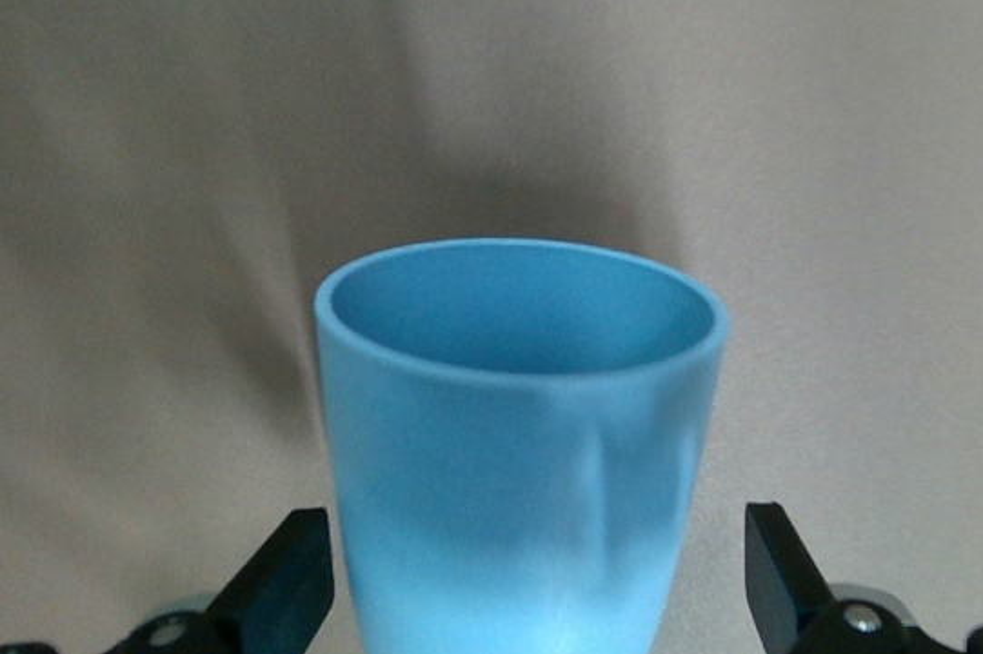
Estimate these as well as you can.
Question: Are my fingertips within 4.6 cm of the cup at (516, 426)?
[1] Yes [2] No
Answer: [2]

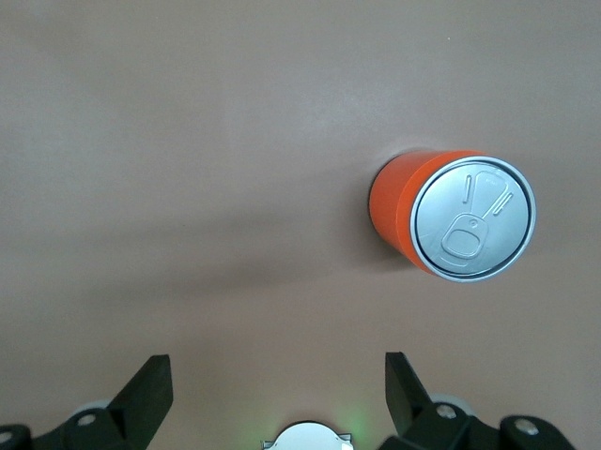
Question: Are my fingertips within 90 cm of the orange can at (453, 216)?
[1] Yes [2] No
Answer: [1]

